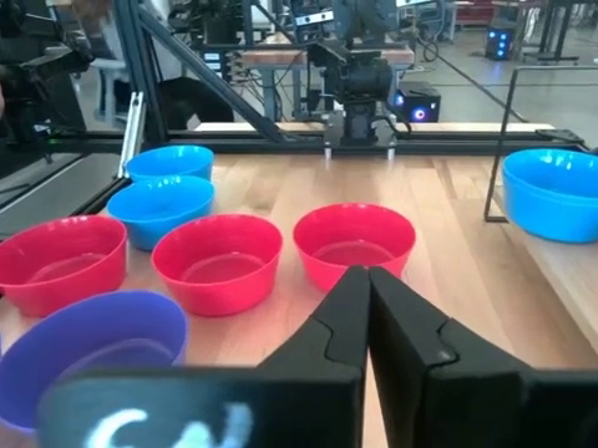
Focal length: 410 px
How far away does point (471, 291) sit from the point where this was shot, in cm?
approx. 33.7 centimetres
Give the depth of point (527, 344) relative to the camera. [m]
approx. 0.286 metres
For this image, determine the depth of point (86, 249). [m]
approx. 0.398 metres
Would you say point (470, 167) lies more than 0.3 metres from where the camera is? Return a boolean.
true
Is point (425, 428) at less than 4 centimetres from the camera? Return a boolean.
false
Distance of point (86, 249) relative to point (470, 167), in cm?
approx. 45.9 centimetres
